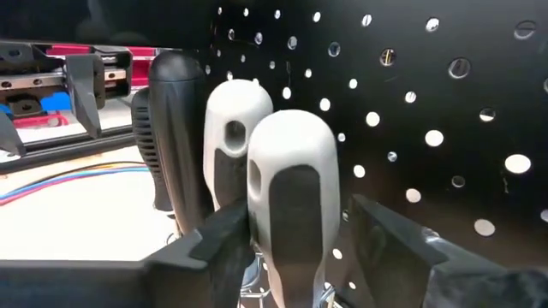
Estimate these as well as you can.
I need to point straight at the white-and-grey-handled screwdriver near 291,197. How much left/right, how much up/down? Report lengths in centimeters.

left: 0.6 cm / up: 1.5 cm

